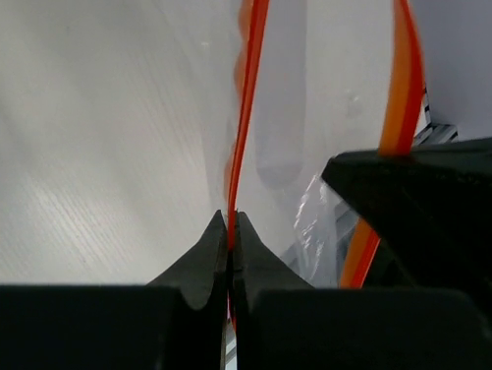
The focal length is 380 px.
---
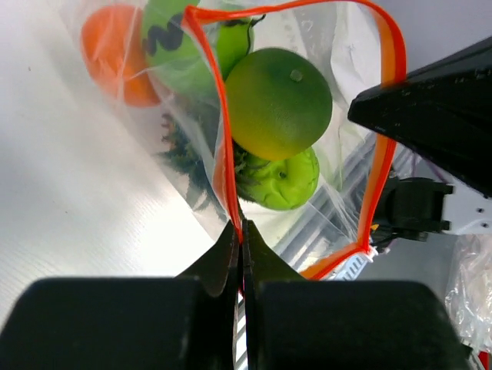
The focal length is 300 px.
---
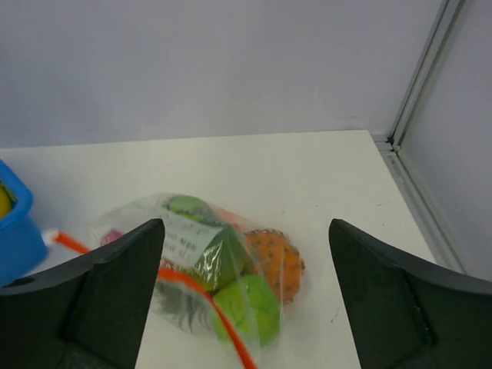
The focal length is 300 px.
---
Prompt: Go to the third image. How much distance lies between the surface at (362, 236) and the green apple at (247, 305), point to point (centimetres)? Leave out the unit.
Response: 20.8

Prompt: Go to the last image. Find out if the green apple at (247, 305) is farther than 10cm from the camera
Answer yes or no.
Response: Yes.

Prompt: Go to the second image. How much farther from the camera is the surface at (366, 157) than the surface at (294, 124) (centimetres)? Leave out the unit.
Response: 36.3

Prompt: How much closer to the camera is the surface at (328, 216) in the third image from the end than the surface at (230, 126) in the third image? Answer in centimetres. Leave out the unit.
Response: 17.4

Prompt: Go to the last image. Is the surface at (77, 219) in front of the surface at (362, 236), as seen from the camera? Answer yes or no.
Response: No.

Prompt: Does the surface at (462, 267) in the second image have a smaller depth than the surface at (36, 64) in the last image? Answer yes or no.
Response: No.

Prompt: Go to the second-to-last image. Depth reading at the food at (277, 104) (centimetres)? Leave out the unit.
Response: 17.4

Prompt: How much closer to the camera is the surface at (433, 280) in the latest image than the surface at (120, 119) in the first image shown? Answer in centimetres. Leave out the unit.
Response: 22.0

